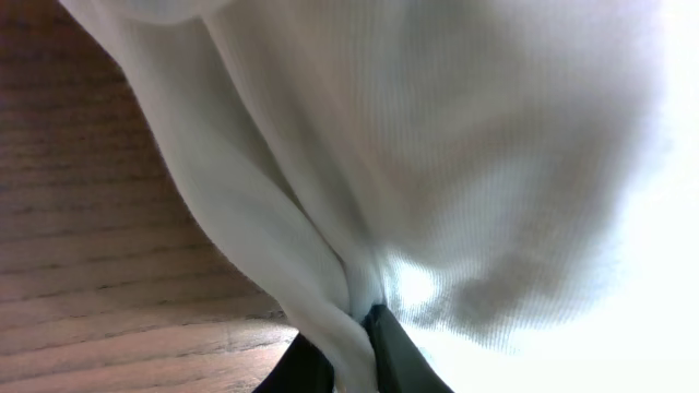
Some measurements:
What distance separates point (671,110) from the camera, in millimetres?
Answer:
approx. 87 millimetres
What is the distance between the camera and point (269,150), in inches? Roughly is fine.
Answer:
approx. 3 inches
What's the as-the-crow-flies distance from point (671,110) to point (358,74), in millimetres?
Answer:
approx. 80 millimetres
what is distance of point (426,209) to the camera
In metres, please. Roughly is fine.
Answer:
approx. 0.08 metres
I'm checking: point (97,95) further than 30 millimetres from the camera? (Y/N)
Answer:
Y
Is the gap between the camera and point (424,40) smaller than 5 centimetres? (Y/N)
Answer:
N
